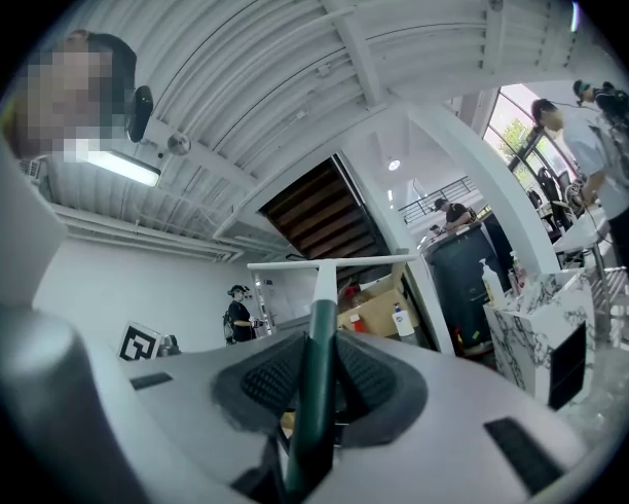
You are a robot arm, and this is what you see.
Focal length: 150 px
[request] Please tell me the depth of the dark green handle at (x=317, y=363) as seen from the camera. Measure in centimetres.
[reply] 9.1 centimetres
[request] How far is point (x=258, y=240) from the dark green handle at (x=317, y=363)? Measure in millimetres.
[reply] 2932 millimetres
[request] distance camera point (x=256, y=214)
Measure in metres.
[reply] 2.135 metres
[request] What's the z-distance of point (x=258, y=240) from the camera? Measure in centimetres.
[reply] 281.1 centimetres
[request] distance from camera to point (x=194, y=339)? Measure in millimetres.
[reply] 1713 millimetres
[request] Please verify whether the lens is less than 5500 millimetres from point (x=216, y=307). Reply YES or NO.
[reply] YES
